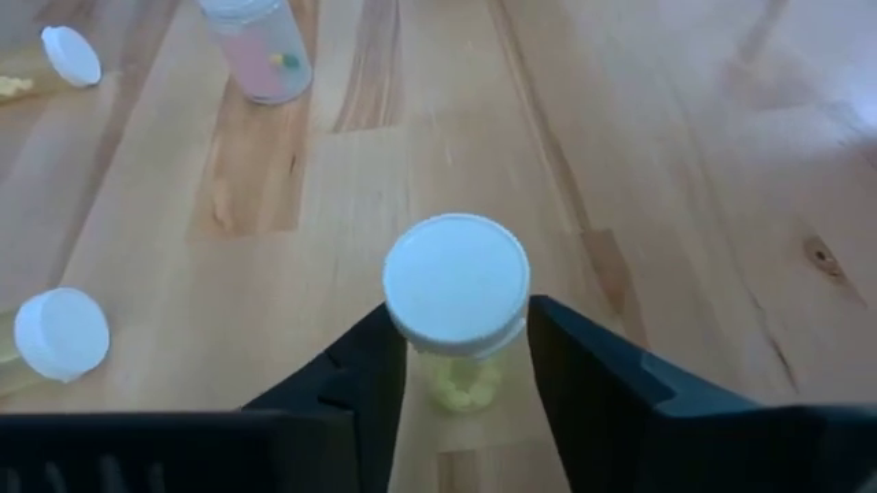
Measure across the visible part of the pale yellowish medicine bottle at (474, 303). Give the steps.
Physical size ≈ 2.5 cm
Edges: (407, 338), (529, 275)
Size in the image = √((529 − 407)² + (338 − 275)²) = 137 px
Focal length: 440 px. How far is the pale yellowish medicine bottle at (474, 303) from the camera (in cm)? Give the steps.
Distance from the camera = focal length × physical size ÷ size in the image = 440 × 2.5 ÷ 137 = 8.0 cm
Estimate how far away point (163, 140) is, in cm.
19.8
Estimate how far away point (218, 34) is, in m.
0.180
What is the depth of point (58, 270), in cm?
16.2
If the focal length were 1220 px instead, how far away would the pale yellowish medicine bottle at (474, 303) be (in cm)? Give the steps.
Distance from the camera = focal length × physical size ÷ size in the image = 1220 × 2.5 ÷ 137 = 22.3 cm
